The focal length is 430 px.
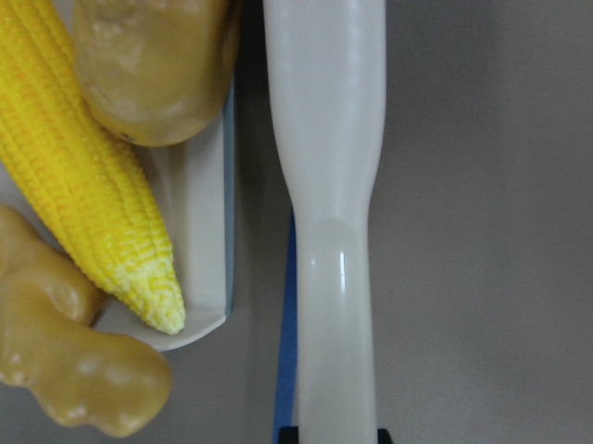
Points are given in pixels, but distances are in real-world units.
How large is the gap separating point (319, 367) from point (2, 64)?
0.162 m

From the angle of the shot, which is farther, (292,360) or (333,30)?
(292,360)

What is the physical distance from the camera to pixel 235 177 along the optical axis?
8.21 inches

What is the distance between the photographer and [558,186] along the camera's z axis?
194 mm

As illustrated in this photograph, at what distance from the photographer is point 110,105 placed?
0.154m

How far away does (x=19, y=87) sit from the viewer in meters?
0.165

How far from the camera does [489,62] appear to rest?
0.608 feet

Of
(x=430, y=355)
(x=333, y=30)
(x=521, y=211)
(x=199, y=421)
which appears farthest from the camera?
(x=199, y=421)

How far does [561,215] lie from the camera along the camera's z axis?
7.75 inches

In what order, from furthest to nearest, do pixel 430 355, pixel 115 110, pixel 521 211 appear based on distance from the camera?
pixel 430 355 → pixel 521 211 → pixel 115 110

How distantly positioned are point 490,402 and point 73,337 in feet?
0.662

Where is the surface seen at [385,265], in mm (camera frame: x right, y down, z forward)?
(43, 22, 211)

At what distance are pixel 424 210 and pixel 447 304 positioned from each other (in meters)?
0.050

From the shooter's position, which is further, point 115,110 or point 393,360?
point 393,360

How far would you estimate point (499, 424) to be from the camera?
0.224 metres

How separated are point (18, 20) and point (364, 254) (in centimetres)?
16.1

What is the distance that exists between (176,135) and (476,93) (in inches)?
5.11

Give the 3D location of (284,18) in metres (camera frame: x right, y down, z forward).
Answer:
(-0.004, -0.062, 0.130)

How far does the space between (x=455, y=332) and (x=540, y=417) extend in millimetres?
65

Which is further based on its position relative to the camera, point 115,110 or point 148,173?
point 148,173

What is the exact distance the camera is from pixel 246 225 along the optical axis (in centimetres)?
21.4

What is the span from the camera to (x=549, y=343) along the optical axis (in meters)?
0.211

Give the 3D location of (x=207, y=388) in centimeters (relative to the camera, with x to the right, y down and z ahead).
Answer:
(-5.0, 9.3, 23.7)
